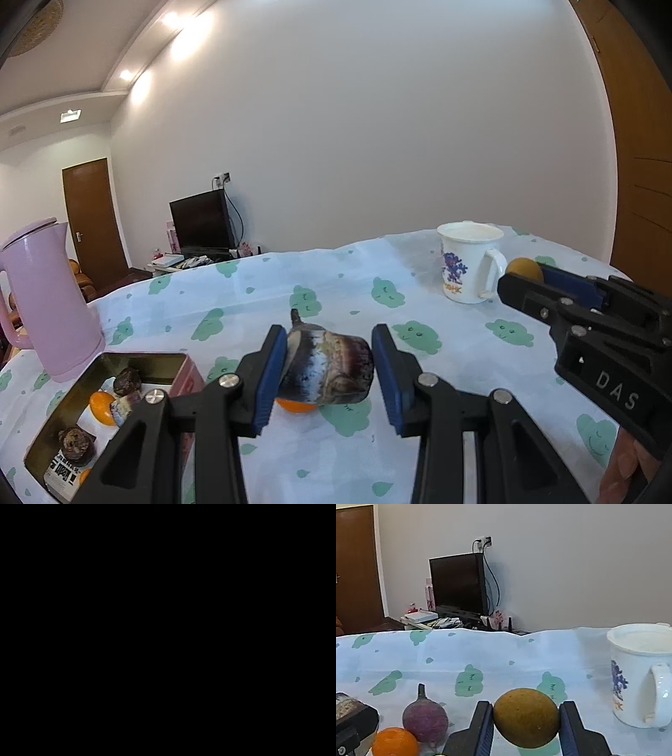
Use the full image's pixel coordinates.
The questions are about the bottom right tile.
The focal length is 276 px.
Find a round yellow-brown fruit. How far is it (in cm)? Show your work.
Pixel: (526, 723)
Opposite edges: (526, 687), (526, 748)
Size in the image = 748 − 687 = 61 px
Physical size ≈ 2.6 cm
Depth = focal length × physical size ÷ size in the image = 276 × 2.6 ÷ 61 = 11.8 cm
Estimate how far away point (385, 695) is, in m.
0.376
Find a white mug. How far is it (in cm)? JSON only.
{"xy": [648, 674], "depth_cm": 24.7}
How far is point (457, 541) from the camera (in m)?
2.146
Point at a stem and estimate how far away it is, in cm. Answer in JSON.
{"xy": [421, 691], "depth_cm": 28.5}
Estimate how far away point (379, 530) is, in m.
3.724
